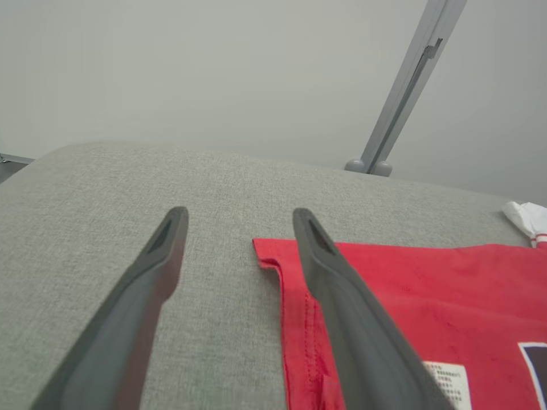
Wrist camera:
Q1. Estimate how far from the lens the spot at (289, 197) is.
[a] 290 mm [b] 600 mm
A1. [a]

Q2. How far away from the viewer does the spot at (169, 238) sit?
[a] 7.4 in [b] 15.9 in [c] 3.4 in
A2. [c]

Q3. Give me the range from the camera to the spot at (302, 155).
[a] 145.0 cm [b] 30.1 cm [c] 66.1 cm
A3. [c]

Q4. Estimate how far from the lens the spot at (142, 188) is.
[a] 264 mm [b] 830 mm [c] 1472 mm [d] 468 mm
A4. [a]

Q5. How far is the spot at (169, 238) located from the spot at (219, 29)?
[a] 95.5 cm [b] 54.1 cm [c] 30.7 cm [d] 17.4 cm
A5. [b]

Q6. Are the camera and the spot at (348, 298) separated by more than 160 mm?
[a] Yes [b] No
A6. [b]

